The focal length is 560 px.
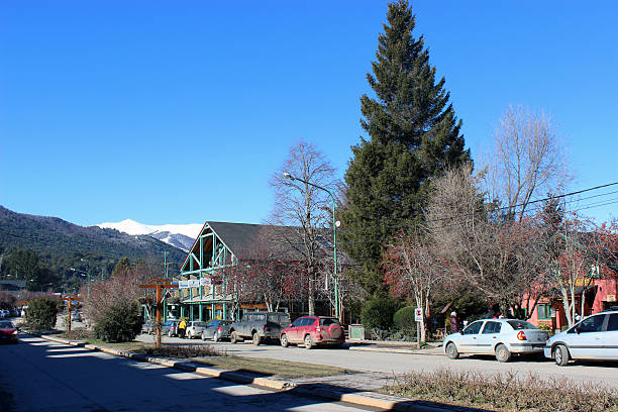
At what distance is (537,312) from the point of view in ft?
122

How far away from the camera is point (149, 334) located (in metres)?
51.0

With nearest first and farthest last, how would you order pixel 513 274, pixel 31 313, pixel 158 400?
pixel 158 400 → pixel 513 274 → pixel 31 313

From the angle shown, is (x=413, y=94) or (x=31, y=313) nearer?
(x=413, y=94)

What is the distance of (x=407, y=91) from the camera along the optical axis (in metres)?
42.2

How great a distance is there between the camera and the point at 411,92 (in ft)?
139

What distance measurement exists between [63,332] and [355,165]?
89.1 ft

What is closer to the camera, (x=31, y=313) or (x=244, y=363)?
(x=244, y=363)

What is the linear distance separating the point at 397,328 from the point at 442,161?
516 inches

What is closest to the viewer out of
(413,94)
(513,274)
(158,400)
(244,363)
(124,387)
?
(158,400)

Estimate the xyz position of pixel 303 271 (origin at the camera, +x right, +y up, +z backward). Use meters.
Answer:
(-0.42, -4.93, -42.25)

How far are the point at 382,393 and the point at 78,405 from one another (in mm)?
6072

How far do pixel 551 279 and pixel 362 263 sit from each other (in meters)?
16.4

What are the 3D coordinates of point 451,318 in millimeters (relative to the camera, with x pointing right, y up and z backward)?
(6983, -5502, -27281)

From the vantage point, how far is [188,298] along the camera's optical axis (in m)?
62.5

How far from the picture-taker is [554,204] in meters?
28.0

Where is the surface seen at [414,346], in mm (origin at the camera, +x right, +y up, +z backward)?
(5148, -6872, -27234)

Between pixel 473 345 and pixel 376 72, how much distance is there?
28326 millimetres

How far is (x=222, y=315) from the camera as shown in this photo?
53.8 m

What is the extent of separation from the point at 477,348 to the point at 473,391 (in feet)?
34.3

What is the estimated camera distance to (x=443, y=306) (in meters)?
36.4

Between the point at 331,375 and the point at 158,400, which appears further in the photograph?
the point at 331,375

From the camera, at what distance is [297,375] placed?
1431cm
